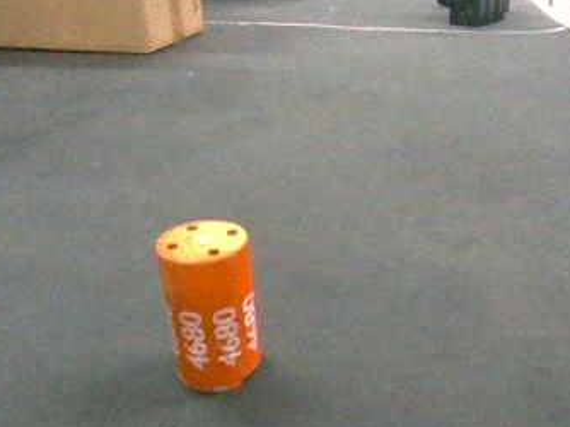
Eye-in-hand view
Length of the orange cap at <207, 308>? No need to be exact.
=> 9 cm
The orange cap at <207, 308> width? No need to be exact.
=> 4 cm
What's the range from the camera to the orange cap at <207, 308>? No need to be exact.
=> 34 cm
